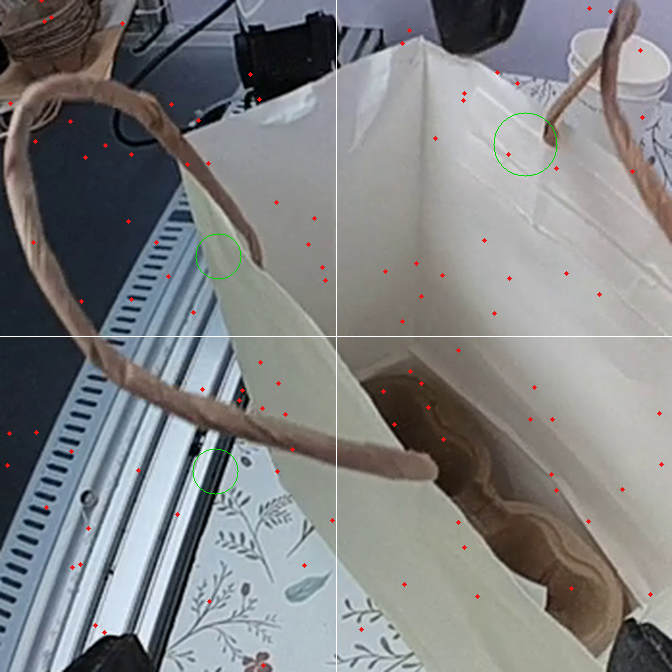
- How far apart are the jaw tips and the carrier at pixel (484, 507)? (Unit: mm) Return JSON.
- {"estimate_mm": 280}
